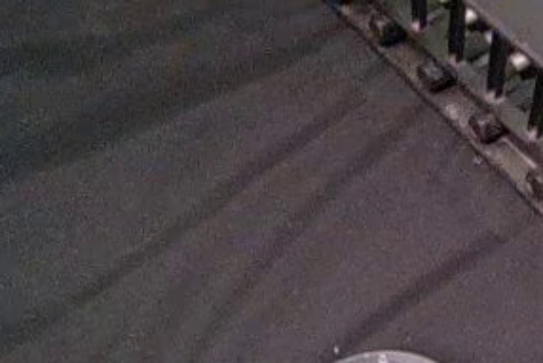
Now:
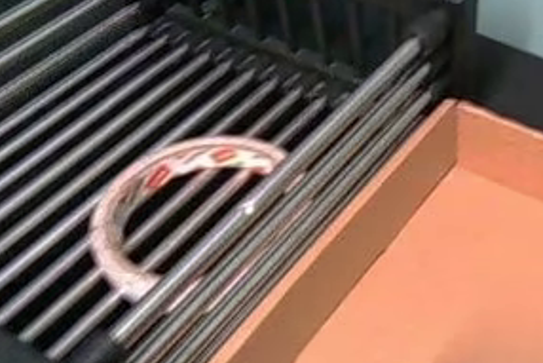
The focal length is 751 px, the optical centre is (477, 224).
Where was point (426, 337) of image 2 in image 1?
out of view
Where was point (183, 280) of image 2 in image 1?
out of view
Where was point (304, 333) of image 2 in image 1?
out of view
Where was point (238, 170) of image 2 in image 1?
out of view
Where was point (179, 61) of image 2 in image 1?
out of view
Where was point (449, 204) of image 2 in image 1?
out of view
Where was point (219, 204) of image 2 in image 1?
out of view
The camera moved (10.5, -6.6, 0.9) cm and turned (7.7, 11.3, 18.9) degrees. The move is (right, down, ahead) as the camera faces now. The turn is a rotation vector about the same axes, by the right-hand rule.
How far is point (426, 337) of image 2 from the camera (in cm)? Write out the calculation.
Match in image 1: out of view, so can't triangulate
Depth by eye ≈ 30.4 cm
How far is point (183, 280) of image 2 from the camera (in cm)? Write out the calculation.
Match in image 1: out of view, so can't triangulate
Depth by eye ≈ 22.9 cm
